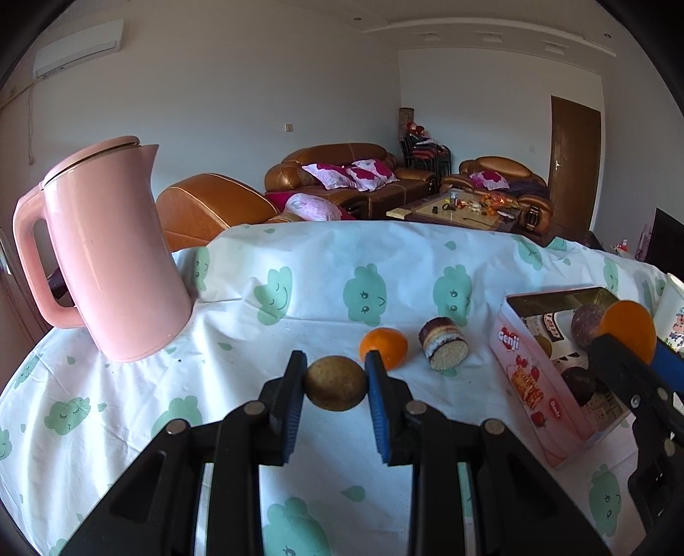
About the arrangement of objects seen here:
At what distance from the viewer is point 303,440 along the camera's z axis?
0.497 feet

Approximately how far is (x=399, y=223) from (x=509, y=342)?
17.9cm

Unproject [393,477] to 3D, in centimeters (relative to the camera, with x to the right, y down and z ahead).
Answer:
(3.6, 11.1, 12.6)

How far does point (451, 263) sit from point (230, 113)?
8.248ft

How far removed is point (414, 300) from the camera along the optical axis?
0.851ft

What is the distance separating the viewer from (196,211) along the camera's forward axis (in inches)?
40.12

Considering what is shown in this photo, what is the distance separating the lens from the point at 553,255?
24.2 centimetres

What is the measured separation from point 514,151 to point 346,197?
10.355 ft

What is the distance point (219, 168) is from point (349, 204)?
1.236 m

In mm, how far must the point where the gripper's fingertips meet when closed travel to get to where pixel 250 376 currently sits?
96

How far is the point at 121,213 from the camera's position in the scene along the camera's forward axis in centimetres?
17.2

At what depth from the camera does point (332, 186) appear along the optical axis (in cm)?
217.9

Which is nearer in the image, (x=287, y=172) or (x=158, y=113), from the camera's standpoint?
(x=158, y=113)

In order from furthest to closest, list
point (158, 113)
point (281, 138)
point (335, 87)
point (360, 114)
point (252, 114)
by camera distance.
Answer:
point (360, 114) → point (335, 87) → point (281, 138) → point (252, 114) → point (158, 113)

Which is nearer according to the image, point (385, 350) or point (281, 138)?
point (385, 350)

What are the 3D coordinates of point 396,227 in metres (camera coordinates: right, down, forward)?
(0.070, -0.073, 0.284)

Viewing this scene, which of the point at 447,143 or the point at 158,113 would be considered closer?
the point at 158,113

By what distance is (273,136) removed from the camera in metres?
2.288

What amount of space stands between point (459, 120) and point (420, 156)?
103.9cm

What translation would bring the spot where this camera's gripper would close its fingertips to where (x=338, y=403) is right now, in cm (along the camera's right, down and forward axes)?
(0.2, 1.0, -3.2)

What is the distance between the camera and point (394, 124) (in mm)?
3677

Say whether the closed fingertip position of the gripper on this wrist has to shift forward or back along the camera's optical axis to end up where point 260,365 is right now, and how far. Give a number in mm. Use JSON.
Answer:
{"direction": "forward", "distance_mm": 77}

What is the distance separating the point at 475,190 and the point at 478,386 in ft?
11.137

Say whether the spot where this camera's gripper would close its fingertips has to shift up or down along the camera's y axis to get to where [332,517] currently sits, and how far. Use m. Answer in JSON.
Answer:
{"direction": "down", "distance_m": 0.091}

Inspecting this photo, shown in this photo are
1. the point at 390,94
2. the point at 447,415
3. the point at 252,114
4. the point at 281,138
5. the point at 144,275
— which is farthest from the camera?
the point at 390,94

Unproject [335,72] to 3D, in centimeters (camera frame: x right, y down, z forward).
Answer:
(1.2, -281.8, 247.1)

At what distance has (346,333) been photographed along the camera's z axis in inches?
9.54
